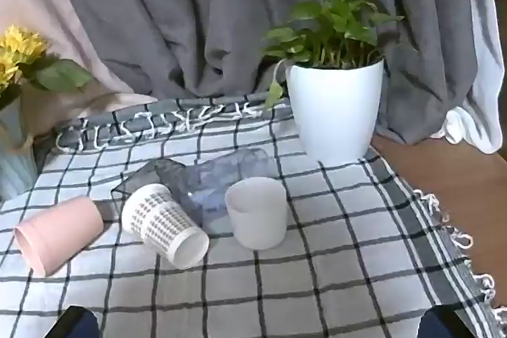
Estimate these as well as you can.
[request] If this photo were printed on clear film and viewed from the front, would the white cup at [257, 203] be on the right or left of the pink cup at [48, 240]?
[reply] right
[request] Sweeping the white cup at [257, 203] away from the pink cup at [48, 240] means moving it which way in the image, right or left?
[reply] right
